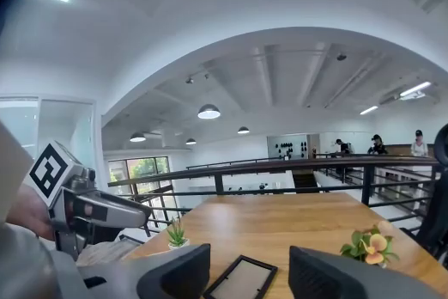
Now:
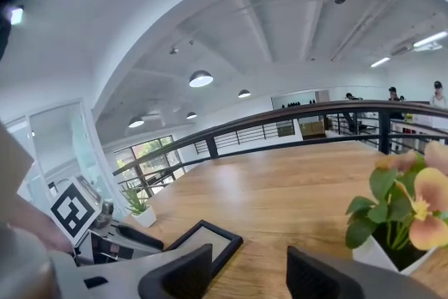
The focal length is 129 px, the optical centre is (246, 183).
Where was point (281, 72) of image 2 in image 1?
[278, 115]
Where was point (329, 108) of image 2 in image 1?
[324, 164]
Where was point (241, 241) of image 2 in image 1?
[276, 270]
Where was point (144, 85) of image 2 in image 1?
[154, 104]
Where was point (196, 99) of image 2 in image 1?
[197, 126]
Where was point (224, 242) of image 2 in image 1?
[264, 271]
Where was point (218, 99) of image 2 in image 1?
[218, 131]
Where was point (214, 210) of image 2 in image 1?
[244, 247]
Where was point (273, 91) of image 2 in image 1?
[269, 131]
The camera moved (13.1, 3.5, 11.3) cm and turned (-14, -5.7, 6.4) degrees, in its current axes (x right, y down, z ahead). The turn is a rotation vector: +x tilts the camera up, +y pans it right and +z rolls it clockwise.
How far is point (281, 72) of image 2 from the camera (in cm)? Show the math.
In image 1: (278, 115)
Lens distortion: too large to triangulate
Estimated depth ≈ 406.8 cm
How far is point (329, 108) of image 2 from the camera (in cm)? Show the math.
In image 1: (324, 164)
Lens distortion: too large to triangulate
Estimated depth ≈ 62.4 cm
